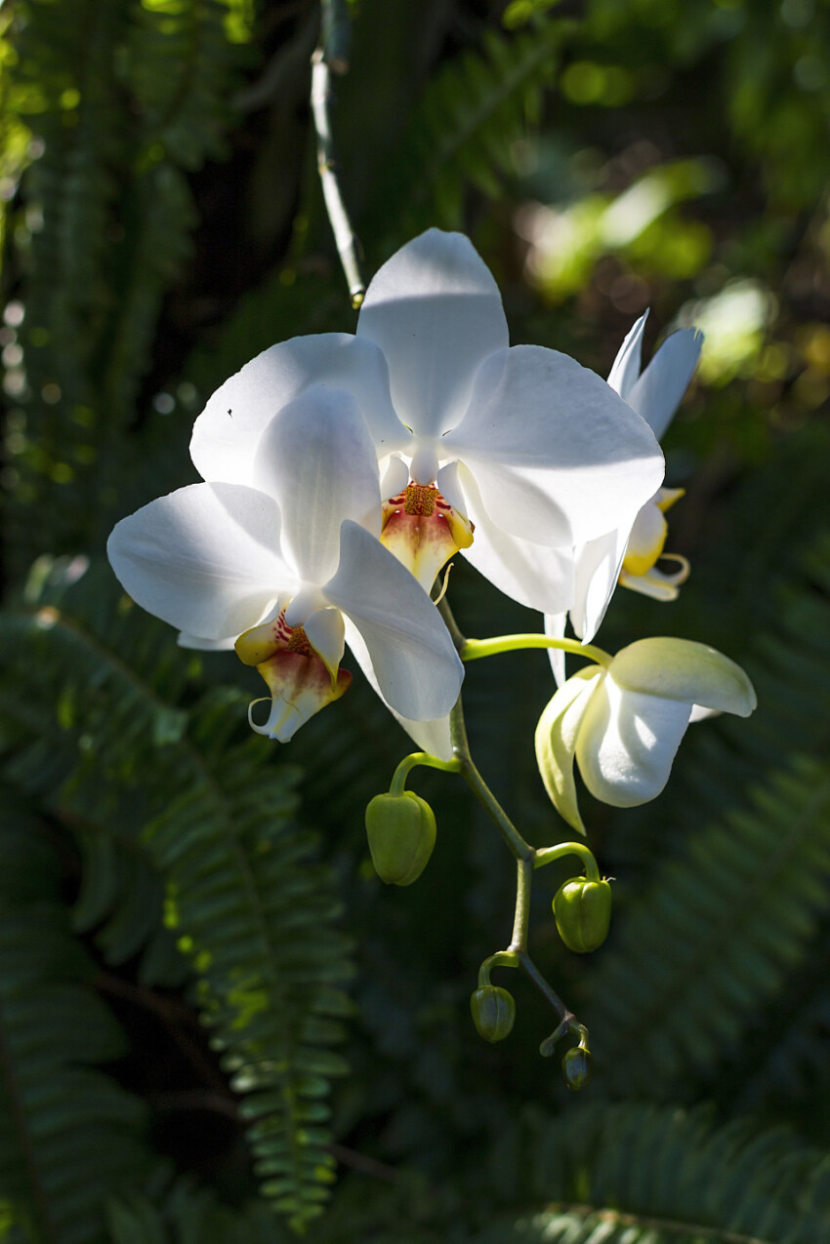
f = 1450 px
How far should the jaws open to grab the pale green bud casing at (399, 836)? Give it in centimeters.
1.5 centimetres.

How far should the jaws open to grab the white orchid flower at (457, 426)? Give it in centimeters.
8.7 centimetres.

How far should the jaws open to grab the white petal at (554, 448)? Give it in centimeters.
4.4 centimetres.

